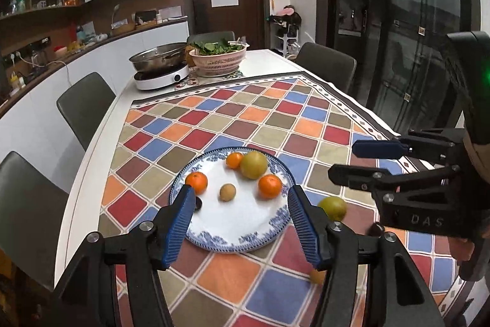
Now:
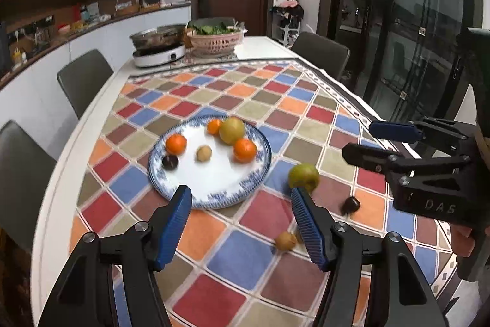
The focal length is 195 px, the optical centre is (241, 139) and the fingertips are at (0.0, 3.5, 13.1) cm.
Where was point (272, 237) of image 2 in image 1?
[305, 272]
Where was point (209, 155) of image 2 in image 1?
[233, 193]
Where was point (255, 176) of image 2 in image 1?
[283, 213]
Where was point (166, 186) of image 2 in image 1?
[193, 231]
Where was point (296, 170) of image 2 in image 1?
[324, 205]
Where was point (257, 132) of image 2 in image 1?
[278, 163]
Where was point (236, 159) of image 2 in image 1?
[261, 196]
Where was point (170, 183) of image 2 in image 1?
[196, 228]
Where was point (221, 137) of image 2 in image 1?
[243, 172]
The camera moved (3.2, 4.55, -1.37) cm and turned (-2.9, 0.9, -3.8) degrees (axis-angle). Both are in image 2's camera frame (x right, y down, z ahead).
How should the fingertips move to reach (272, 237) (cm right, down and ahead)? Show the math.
In image 1: (305, 272)
Lens distortion: too large to triangulate
Depth by eye ≈ 23.5 cm
Right of the camera ≈ 4.1 cm
Down from the camera ≈ 13.2 cm
Offset = (right, down, depth) - fingertips = (4.1, 13.2, 23.5) - (0.0, 3.5, 13.1) = (4.1, 9.7, 10.4) cm
Is that point where the fingertips would close? no
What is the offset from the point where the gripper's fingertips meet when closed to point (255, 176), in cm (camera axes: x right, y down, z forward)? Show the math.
In image 1: (283, 213)
Lens distortion: too large to triangulate
Depth by eye ≈ 30.0 cm
Right of the camera = (x - centre x) * depth / focal length = (255 - 241) * 30.0 / 195 = 2.2 cm
Down from the camera = (y - centre y) * depth / focal length = (176 - 139) * 30.0 / 195 = 5.7 cm
Offset = (right, down, depth) - fingertips = (2.2, 5.7, 30.0) - (0.0, 3.5, 13.1) = (2.2, 2.2, 16.9) cm
Is that point where the fingertips would close? no
